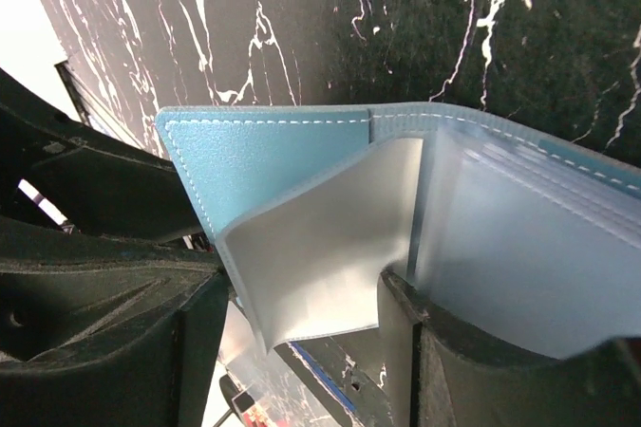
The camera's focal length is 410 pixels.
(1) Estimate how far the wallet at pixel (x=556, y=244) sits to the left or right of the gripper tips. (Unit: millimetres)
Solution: 60 right
